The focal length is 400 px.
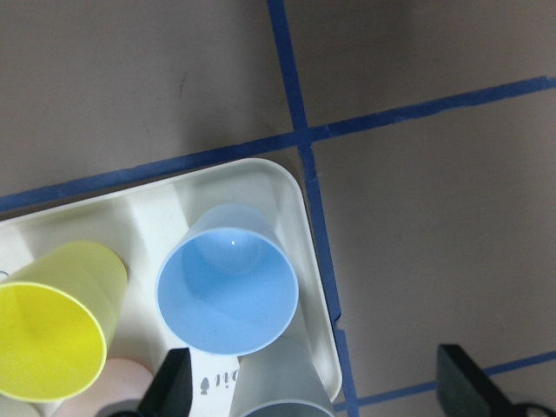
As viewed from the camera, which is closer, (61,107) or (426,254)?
(61,107)

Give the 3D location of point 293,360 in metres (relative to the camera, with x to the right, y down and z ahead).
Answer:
(0.008, 0.114, 0.299)

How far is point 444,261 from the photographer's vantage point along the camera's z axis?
330 mm

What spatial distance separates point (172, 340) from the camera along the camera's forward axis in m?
0.33

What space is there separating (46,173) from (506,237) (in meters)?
0.36

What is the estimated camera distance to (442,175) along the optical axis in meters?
0.31

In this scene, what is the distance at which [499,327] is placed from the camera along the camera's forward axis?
1.165 ft

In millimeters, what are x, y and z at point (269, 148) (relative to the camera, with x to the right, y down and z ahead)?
(-9, -42, 290)

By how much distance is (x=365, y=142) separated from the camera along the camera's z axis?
0.29 meters

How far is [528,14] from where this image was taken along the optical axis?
0.909ft

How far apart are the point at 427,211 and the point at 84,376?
0.26 meters

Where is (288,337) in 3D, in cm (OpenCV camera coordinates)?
(0.6, 10.8, 33.3)

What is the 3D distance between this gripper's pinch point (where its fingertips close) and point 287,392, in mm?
116

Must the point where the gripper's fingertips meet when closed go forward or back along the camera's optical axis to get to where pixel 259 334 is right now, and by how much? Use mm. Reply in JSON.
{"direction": "forward", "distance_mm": 75}

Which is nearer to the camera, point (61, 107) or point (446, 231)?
point (61, 107)

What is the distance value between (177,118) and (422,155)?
0.592 ft

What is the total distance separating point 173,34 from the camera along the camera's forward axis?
0.860 ft

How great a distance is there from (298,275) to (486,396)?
214mm

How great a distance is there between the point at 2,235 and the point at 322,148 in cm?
24.0

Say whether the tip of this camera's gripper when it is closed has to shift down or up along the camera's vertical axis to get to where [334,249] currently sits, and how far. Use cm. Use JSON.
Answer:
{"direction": "up", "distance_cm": 2.5}

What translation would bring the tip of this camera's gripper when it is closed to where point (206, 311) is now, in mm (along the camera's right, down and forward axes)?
(-60, 7, 94)

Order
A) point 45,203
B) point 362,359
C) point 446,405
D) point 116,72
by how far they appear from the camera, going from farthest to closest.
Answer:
point 362,359 > point 45,203 > point 116,72 > point 446,405

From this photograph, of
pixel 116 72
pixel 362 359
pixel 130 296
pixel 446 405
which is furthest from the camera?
pixel 362 359

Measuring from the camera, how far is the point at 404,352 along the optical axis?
1.163 ft

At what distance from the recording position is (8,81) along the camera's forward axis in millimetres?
262

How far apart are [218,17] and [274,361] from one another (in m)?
0.24

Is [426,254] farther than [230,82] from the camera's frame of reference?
Yes
